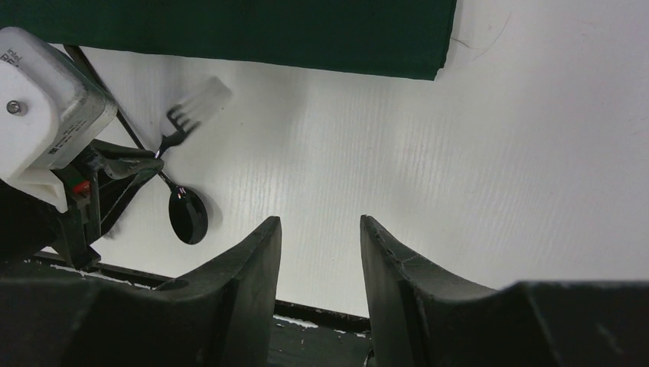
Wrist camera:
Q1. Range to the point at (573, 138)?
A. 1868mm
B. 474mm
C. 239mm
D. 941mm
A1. C

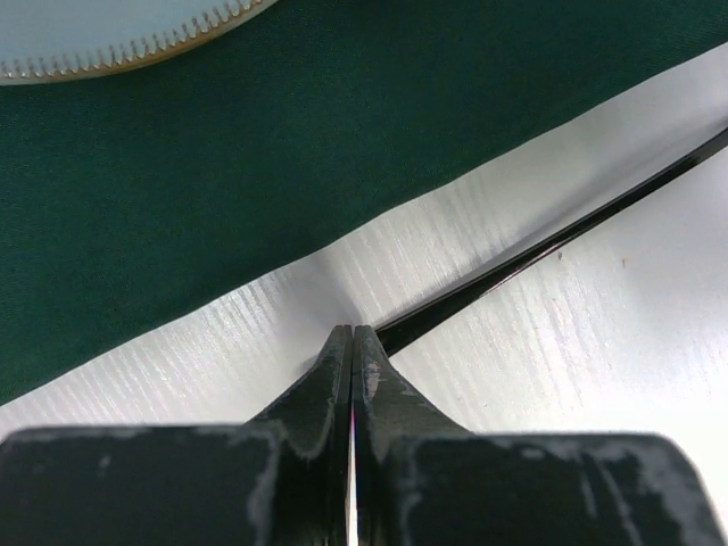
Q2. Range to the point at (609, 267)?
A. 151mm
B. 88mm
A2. A

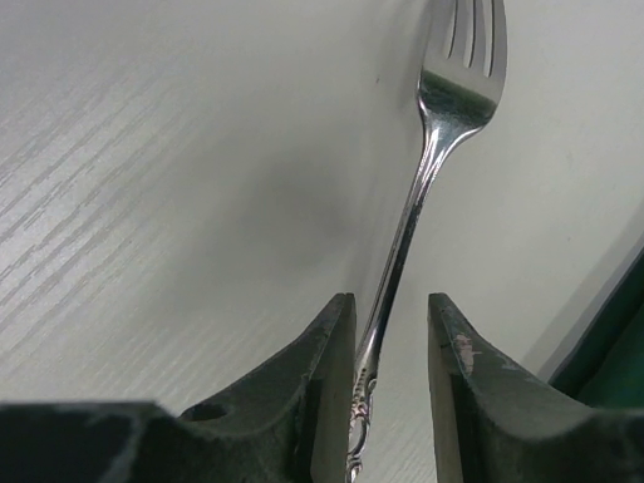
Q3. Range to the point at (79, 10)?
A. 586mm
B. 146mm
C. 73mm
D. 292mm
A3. B

